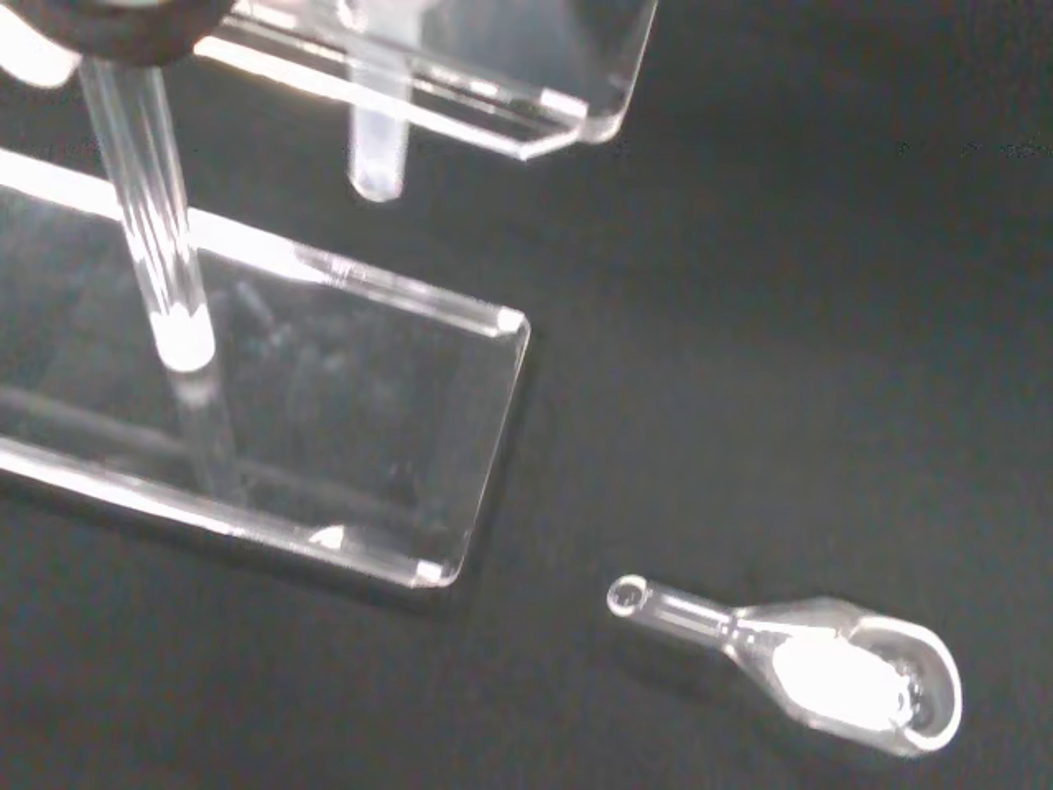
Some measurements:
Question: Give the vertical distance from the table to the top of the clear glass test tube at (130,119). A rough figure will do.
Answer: 5 in.

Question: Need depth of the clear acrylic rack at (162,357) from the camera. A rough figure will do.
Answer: 12 in.

